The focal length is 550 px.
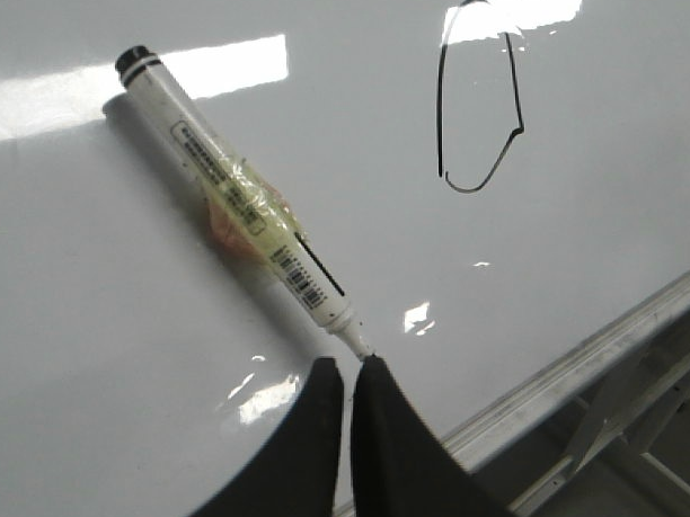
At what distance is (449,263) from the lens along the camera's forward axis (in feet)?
0.836

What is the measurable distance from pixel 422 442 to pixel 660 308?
30.4cm

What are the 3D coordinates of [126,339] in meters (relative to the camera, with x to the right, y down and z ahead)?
(-0.070, 0.026, 0.181)

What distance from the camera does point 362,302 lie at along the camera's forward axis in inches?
8.94

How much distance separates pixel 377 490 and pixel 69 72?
175 mm

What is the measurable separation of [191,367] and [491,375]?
136 millimetres

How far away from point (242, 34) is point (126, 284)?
0.112 metres

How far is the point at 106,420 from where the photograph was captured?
0.572 feet

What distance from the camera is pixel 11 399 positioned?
164 mm

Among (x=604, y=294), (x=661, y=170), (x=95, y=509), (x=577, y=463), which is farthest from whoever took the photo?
(x=577, y=463)

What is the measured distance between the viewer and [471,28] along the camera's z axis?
0.969 ft

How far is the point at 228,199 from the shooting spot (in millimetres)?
189

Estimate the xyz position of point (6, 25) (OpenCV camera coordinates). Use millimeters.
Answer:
(-111, -76, 182)

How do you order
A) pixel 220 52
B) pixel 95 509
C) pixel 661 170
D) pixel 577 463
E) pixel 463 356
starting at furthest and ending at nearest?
pixel 577 463
pixel 661 170
pixel 463 356
pixel 220 52
pixel 95 509

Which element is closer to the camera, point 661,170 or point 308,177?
point 308,177

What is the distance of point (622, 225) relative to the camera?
1.086ft

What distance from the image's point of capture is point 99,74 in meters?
0.193

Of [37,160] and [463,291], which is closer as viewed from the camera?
[37,160]

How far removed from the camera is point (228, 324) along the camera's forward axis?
0.197 meters

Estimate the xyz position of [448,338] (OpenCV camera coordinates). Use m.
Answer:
(0.045, 0.035, 0.246)

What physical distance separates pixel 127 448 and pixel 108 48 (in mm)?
135

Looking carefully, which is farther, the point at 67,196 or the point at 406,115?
the point at 406,115

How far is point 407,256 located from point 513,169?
0.089m
